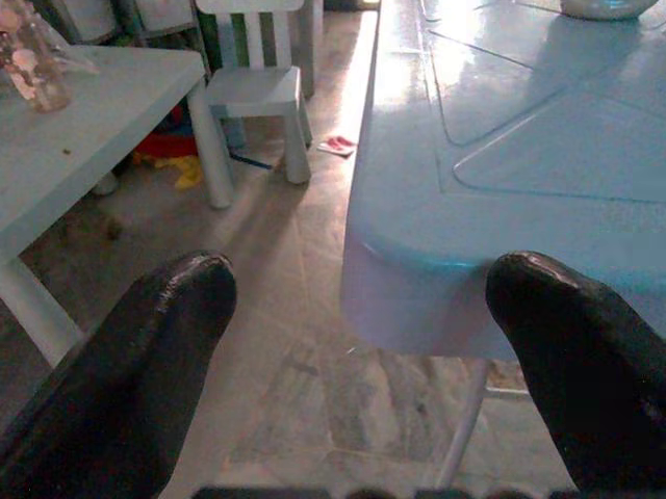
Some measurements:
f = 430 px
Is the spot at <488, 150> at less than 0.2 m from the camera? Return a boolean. true
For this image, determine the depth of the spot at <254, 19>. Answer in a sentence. I'd estimate 1.287 m.
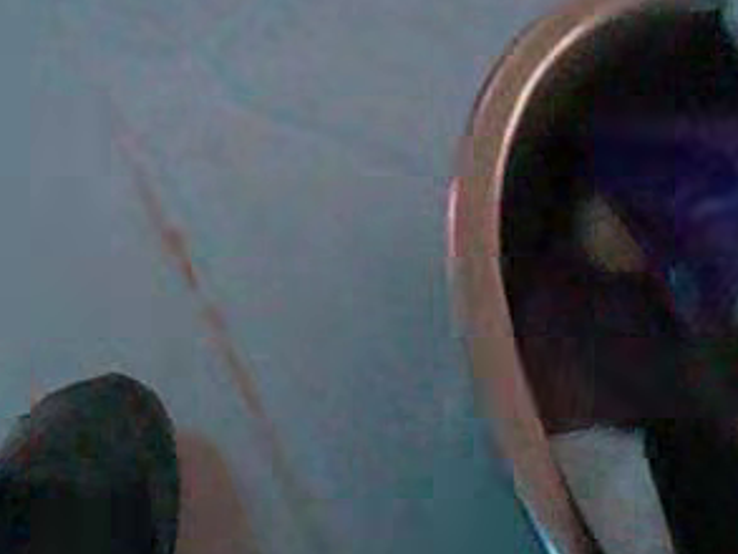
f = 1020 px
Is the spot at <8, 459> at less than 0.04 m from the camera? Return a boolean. false
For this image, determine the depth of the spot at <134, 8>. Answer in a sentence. I'd estimate 0.169 m.
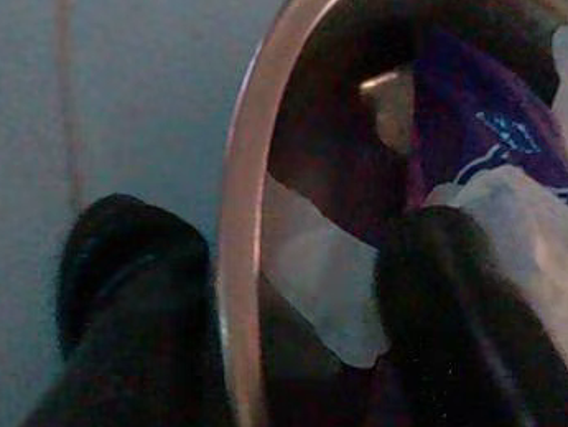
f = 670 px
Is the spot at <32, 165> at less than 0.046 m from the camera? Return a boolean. false
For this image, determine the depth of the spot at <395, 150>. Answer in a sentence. I'd estimate 0.135 m.
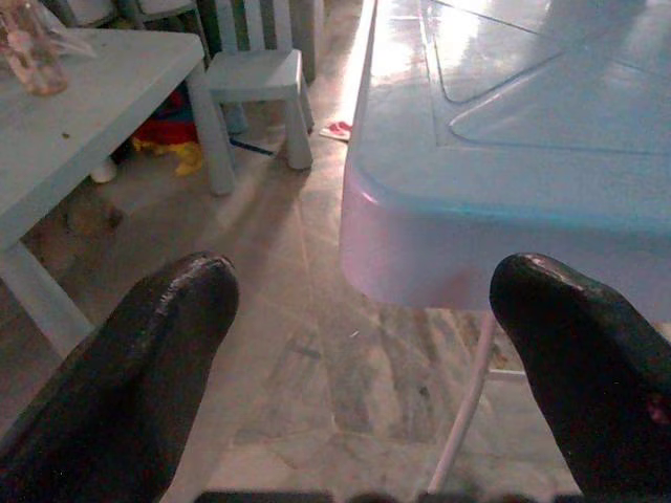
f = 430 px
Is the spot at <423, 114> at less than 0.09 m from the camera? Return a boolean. false
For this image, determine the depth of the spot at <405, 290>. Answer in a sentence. I'd estimate 0.148 m.
